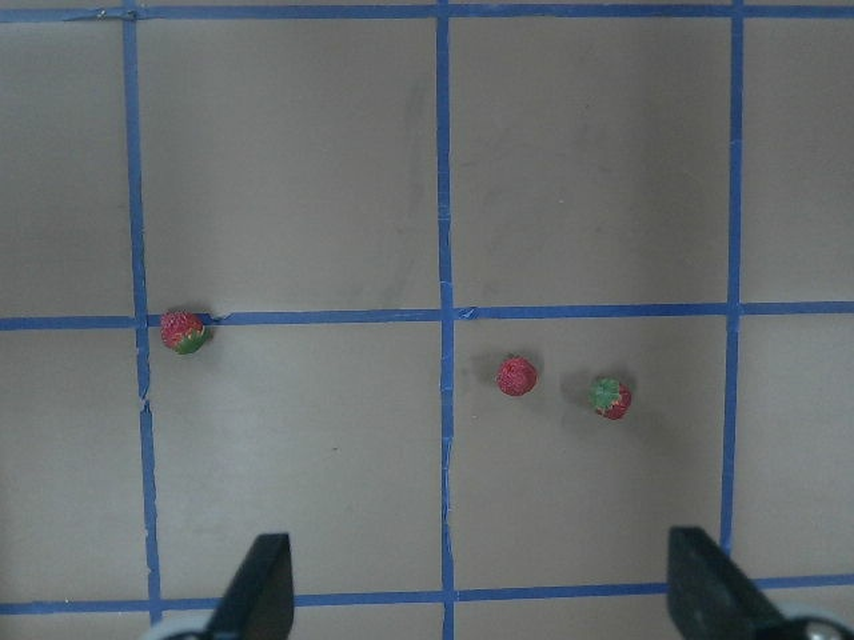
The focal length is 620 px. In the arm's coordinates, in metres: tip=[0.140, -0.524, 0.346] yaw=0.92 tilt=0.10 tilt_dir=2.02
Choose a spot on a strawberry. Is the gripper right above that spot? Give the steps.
Strawberry: pixel (184, 334)
Spot straight below the gripper: (430, 385)
Error right in the image ~ -0.186 m
Error up in the image ~ 0.047 m
Image right, in the arm's axes = (cos(yaw), sin(yaw)) = (cos(0.92), sin(0.92)) = (0.606, 0.796)
Image up, in the arm's axes = (-sin(yaw), cos(yaw)) = (-0.796, 0.606)
Move = error right * image right + error up * image up = -0.186 * (0.606, 0.796) + 0.047 * (-0.796, 0.606) = (-0.150, -0.120) m
Target = tip + move = (0.140, -0.524) + (-0.150, -0.120) = (-0.010, -0.644) m
Distance to move = sqrt((-0.150)**2 + (-0.120)**2) = 0.192 m
Lined up (within 0.02 m)? 0.192 >= 0.02, so no
